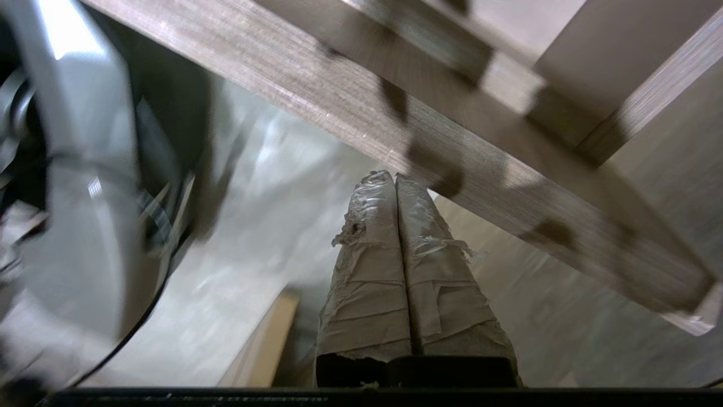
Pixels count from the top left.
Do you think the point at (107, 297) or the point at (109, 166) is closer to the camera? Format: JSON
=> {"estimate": "point at (109, 166)"}
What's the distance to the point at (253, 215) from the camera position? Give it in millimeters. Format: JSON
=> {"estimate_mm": 696}
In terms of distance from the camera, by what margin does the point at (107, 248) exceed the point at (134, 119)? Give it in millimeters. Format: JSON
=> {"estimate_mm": 65}
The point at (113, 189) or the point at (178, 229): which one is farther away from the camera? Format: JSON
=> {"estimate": "point at (178, 229)"}
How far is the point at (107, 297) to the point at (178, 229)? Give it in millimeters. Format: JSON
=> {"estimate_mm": 128}
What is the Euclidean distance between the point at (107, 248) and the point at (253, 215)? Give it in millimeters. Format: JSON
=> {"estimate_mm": 273}
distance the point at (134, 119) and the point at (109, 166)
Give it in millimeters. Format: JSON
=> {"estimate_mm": 61}
